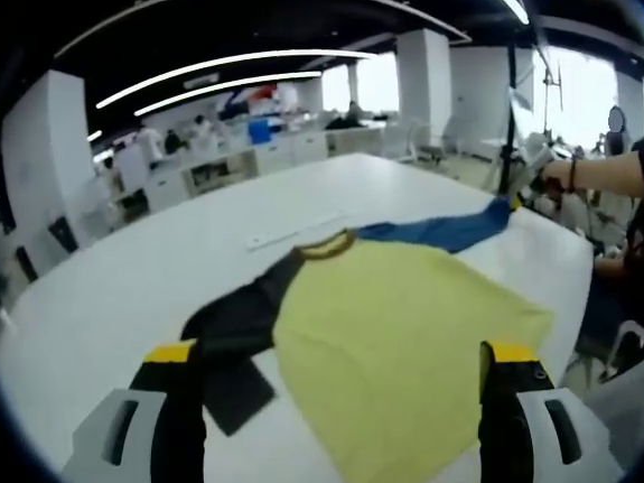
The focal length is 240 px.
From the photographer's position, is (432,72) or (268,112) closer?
(432,72)

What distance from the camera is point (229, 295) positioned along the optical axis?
0.38 m

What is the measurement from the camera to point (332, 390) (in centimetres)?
23.0

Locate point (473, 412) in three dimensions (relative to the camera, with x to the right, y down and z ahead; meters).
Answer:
(0.158, 0.186, 0.167)

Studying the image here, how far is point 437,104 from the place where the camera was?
347.4 centimetres

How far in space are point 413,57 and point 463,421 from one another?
16.207 ft

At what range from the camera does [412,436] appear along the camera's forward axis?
0.17m

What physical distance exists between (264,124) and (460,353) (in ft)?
8.33

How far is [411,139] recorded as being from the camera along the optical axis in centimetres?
243.3

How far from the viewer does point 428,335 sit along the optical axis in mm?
272

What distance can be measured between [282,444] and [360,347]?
0.503ft

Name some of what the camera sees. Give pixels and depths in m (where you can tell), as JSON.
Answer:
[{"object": "thin pale strip", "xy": [297, 230], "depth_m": 0.555}, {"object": "white table", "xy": [118, 282]}]

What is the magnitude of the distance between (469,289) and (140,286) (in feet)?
2.22

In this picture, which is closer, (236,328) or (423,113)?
(236,328)

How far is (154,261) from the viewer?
20.44 inches

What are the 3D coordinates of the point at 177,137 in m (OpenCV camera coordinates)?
(-4.020, -2.840, 5.226)

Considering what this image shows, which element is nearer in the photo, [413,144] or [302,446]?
[302,446]

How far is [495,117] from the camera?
123.53 inches
